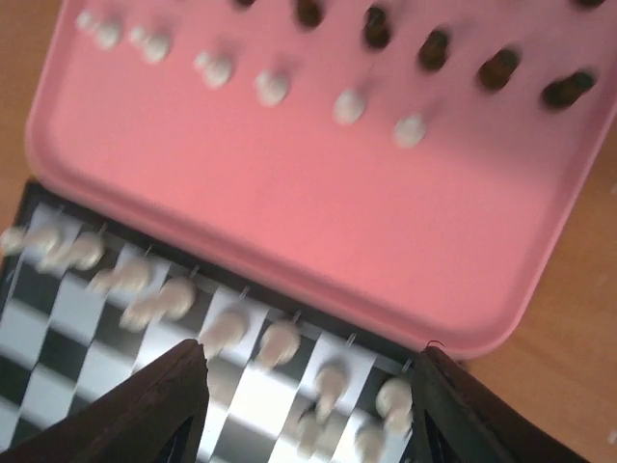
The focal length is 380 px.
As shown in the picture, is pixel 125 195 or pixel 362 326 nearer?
pixel 362 326

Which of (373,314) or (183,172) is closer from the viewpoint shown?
(373,314)

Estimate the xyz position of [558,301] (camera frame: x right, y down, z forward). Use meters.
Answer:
(0.132, 0.037, 0.198)

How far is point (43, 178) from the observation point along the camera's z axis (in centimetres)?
23.2

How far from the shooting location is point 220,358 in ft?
0.702

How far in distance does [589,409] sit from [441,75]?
194 mm

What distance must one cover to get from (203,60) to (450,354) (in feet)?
0.664

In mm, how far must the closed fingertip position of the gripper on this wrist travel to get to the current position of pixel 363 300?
120

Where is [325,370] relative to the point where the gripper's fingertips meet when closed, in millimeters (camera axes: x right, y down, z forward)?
(8, 41, 105)

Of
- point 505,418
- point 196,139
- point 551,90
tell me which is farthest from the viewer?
point 196,139

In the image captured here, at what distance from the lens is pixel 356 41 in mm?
207

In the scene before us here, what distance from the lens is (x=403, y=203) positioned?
0.679ft

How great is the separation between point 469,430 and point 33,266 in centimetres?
26.2

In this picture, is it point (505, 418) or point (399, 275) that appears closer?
point (505, 418)

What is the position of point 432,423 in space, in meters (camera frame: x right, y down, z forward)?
(0.027, 0.042, 0.082)

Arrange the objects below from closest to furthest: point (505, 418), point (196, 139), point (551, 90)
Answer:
point (505, 418)
point (551, 90)
point (196, 139)

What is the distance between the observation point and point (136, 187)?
0.234m

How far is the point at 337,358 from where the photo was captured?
20.3cm

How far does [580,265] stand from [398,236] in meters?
0.095

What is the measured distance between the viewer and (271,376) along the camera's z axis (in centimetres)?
20.9

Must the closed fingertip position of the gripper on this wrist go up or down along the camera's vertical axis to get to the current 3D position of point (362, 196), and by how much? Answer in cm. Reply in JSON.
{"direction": "up", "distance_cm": 5.3}

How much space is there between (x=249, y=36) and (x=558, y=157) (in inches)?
7.14

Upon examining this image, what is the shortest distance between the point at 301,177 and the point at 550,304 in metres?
0.151

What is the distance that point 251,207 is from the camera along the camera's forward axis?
22.2 cm

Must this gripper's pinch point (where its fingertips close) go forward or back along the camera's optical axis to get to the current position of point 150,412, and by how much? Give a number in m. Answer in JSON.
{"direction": "back", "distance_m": 0.030}

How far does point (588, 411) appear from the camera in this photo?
0.198 metres

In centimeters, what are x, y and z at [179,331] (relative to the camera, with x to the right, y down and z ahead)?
(-7.5, 5.8, 21.8)
